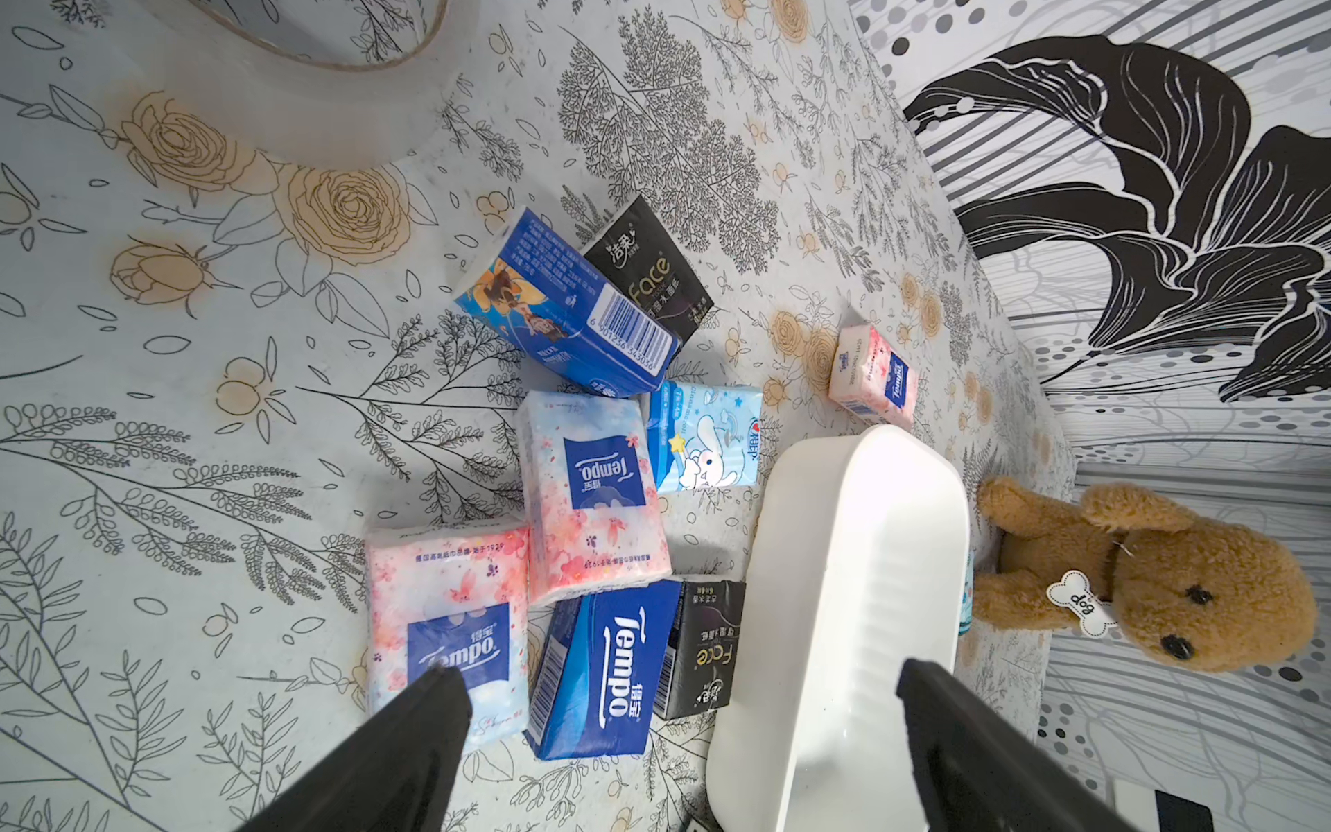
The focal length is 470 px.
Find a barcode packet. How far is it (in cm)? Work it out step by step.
Pixel: (547, 301)
Edge pixels: (492, 256), (648, 391)
Span in pixels = sqrt((648 - 492)^2 + (391 - 256)^2) = 206 px
Actual span ≈ 7.2 cm
Distance from the camera = focal length * actual span / span in pixels = 470 * 7.2 / 206 = 16.4 cm
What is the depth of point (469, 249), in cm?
19.3
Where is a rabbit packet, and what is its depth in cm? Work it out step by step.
Pixel: (704, 431)
Edge pixels: (699, 385), (708, 488)
Span in pixels = sqrt((708 - 699)^2 + (488 - 385)^2) = 103 px
Actual span ≈ 4.9 cm
Distance from the camera = focal length * actual span / span in pixels = 470 * 4.9 / 103 = 22.4 cm
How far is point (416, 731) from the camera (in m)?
0.08
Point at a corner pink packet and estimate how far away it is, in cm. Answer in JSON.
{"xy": [875, 385], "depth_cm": 32.2}
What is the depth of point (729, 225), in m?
0.28
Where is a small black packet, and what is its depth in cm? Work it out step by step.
Pixel: (635, 255)
Edge pixels: (610, 223), (705, 315)
Span in pixels = sqrt((705 - 610)^2 + (315 - 223)^2) = 132 px
Actual span ≈ 6.3 cm
Distance from the camera = focal length * actual span / span in pixels = 470 * 6.3 / 132 = 22.4 cm
